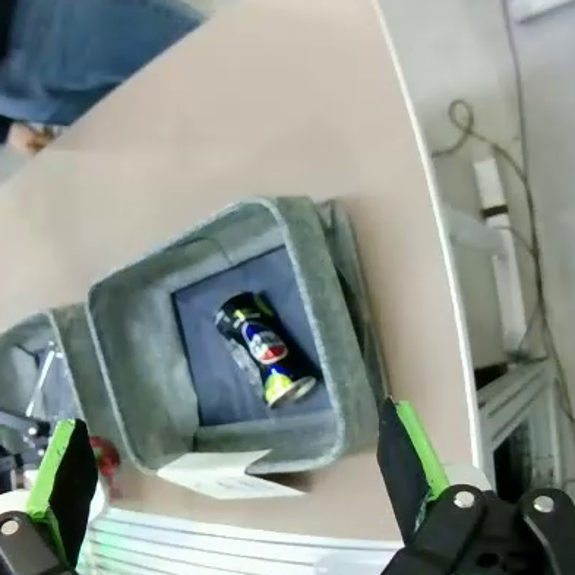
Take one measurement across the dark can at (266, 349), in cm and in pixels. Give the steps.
Real size ≈ 11.6 cm
Opposite edges: (233, 298), (299, 398)
Apparent size = √((299 − 233)² + (398 − 298)²) = 120 px
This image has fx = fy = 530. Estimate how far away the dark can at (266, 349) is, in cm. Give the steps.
Distance = focal length × real size / apparent size = 530 × 11.6 / 120 = 51.2 cm
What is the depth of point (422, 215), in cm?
43.7
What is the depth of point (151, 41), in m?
0.884
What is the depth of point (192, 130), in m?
0.626
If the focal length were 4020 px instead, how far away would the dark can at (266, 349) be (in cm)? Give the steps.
Distance = focal length × real size / apparent size = 4020 × 11.6 / 120 = 388.6 cm
